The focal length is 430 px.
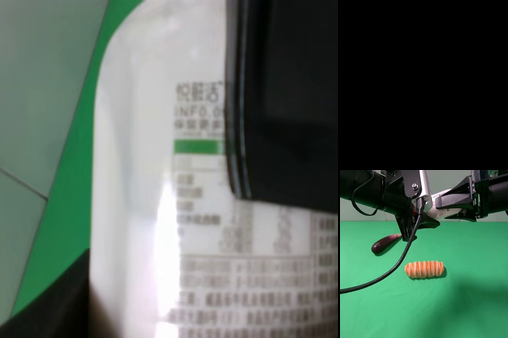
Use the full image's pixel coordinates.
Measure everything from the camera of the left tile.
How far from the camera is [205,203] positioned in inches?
2.71

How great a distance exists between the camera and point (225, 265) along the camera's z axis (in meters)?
0.067

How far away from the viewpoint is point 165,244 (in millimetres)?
70

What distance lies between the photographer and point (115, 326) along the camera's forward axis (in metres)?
0.077

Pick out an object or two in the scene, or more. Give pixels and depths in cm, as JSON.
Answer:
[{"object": "label", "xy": [256, 267], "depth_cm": 6.8}, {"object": "green bar", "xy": [199, 147], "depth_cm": 7.0}]

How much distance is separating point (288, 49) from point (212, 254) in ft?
0.112

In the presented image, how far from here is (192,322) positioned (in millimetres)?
68

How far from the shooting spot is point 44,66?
0.511 m

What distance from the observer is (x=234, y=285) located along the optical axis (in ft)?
0.220

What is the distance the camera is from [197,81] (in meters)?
0.071

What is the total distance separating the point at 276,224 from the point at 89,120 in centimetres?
48.7

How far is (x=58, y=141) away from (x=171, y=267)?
484mm

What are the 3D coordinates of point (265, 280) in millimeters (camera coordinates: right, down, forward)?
(15, 18, 68)

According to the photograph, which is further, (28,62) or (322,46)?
(28,62)

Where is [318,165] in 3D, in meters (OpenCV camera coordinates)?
(0.023, 0.000, 0.066)

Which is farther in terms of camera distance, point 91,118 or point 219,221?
point 91,118

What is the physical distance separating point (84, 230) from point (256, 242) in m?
0.407
